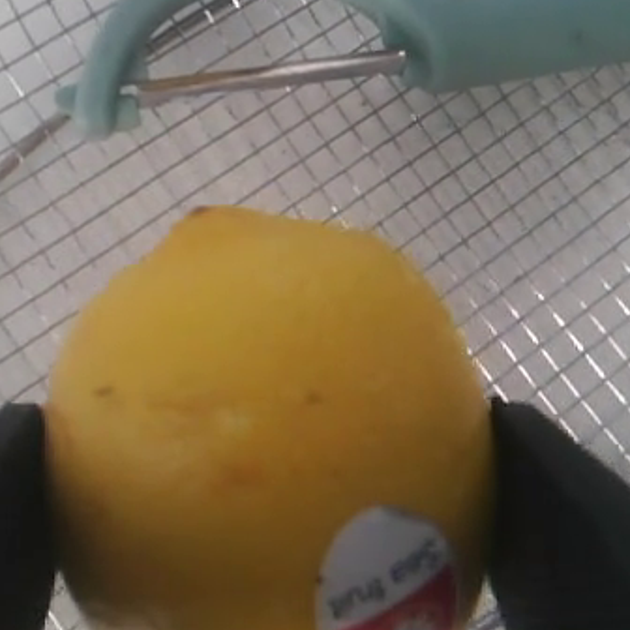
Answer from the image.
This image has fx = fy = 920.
If the lemon near (269, 450) is tapped gently on its left side as the camera sees it, so it shifts a bit, are the peeler near (561, 14) and the lemon near (269, 450) further apart or closer together afterwards?
Closer together
When the peeler near (561, 14) is dragged toward the photo's centre, which side of it leads, right or left?
Left
If the picture were mirrored top-to-bottom, would the peeler near (561, 14) then sit nearer the top edge than the lemon near (269, 450)?
No
